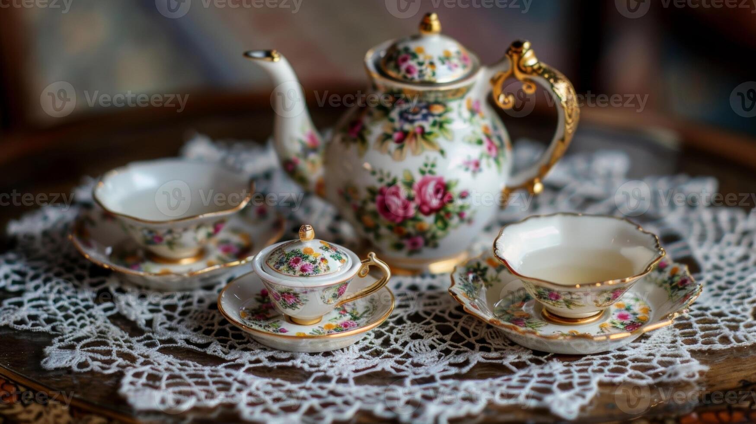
Looking through the camera, the teacup saucer located at (587, 338) is about 12 inches away.
The scene depth at the porcelain teacup located at (577, 261) is 13 inches.
The real-world distance between the teacup saucer located at (587, 338) and the white porcelain teapot located at (419, 145) is approximately 3 inches.
Seen from the camera, the spot at pixel (671, 125) lies at a depth of 18 inches.
